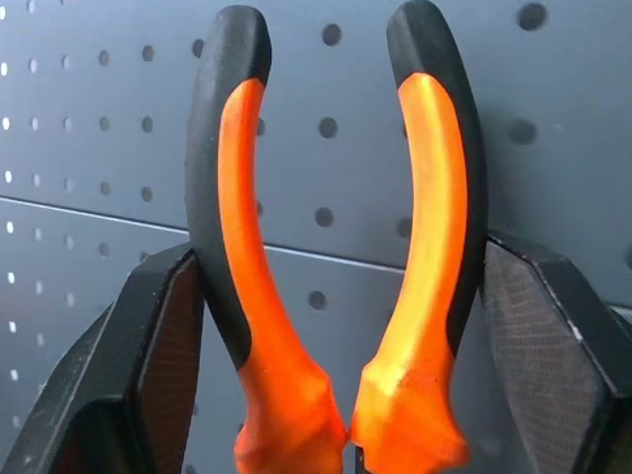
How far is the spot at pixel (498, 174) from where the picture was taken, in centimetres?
12.1 cm

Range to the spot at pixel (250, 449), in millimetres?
84 mm

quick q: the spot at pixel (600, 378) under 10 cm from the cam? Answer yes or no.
yes

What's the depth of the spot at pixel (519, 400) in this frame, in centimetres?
8.4 cm

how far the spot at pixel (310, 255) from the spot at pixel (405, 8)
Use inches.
3.0 in

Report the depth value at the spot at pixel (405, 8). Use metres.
0.093 m

